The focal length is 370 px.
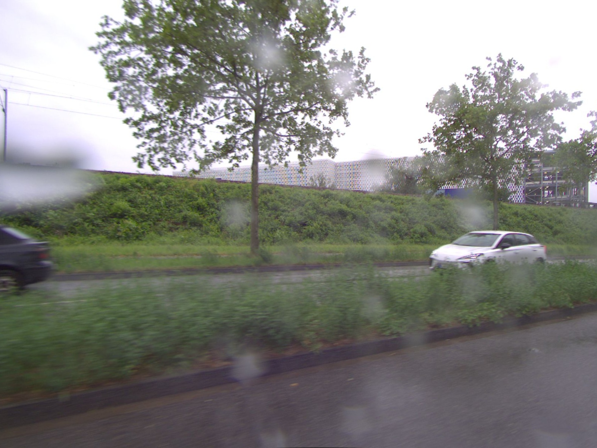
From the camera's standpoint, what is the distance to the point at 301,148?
617 inches

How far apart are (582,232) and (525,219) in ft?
34.2

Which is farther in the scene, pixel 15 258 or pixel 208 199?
pixel 208 199

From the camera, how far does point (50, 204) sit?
24.7 meters

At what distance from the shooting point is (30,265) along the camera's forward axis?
758cm

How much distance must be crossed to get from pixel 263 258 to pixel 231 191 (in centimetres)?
1916

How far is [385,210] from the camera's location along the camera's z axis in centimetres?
3710

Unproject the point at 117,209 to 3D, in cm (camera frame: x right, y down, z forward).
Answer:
(-1234, -97, 2600)

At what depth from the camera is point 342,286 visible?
5435mm

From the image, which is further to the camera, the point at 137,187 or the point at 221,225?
the point at 137,187

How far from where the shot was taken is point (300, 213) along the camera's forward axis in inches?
1244

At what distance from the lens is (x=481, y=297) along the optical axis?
6.26 m

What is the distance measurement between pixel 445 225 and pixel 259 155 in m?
27.1

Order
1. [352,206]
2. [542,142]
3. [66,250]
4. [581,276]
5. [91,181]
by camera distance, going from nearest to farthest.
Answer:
1. [581,276]
2. [66,250]
3. [542,142]
4. [91,181]
5. [352,206]

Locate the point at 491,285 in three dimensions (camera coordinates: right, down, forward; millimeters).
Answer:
(3223, 990, 5946)

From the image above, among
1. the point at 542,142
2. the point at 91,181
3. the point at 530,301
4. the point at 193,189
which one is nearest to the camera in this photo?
the point at 530,301

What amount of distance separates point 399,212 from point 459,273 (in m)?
31.5

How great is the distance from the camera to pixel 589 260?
9290 millimetres

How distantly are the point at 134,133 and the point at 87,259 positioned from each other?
232 inches

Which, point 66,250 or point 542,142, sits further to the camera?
point 542,142

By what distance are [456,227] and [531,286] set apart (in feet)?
112

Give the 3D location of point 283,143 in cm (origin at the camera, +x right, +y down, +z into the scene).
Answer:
(-66, -348, 1655)

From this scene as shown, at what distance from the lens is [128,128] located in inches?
491
